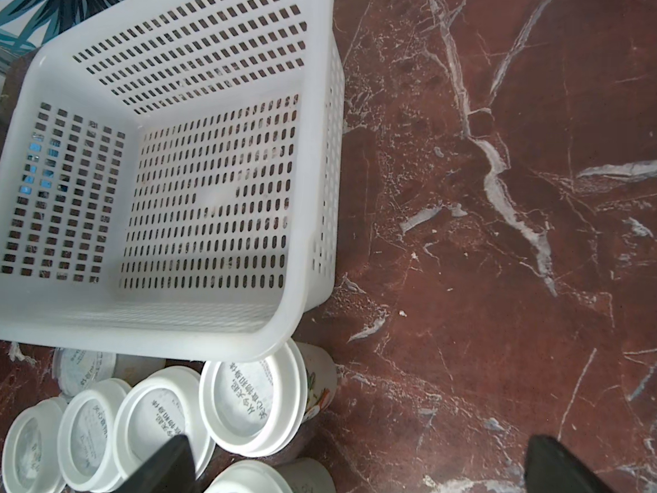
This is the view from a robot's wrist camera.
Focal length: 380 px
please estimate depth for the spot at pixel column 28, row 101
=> Its depth is about 394 millimeters.
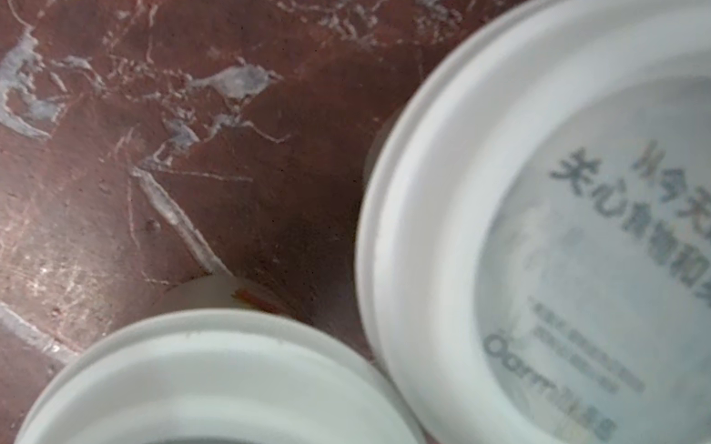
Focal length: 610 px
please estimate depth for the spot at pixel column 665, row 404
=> Its depth is about 101 millimeters.
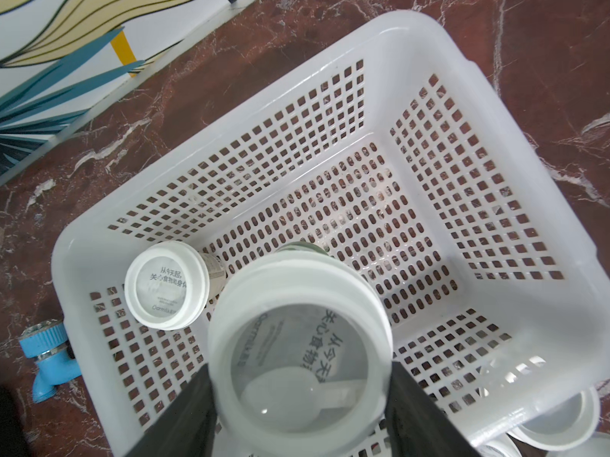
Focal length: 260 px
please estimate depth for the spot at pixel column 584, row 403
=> Its depth is about 187 millimeters.
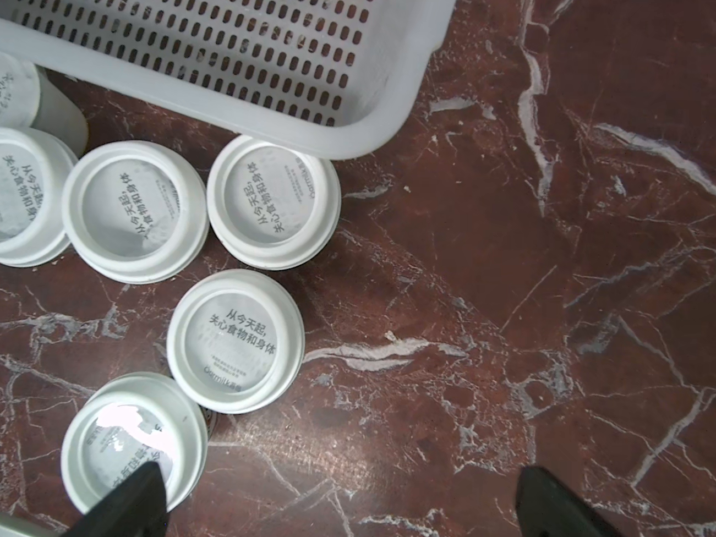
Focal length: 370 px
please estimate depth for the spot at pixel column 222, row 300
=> Its depth is about 195 millimeters.
